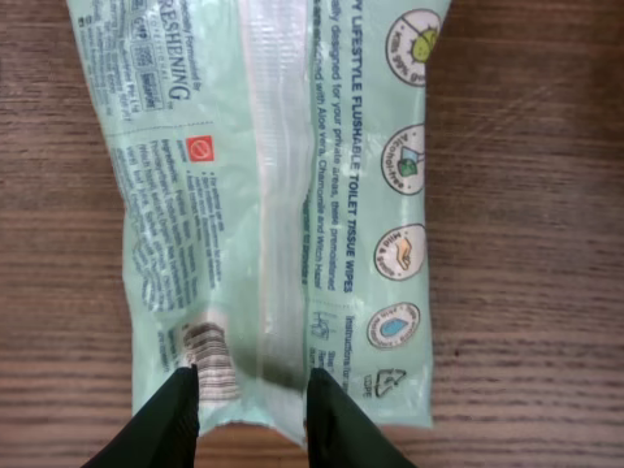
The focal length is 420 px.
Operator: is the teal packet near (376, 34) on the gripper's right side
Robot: yes
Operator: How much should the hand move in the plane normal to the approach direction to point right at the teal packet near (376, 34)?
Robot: 1.0 inches right, 2.8 inches up
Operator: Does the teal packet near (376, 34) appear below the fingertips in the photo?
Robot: no
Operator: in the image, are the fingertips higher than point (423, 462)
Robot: yes
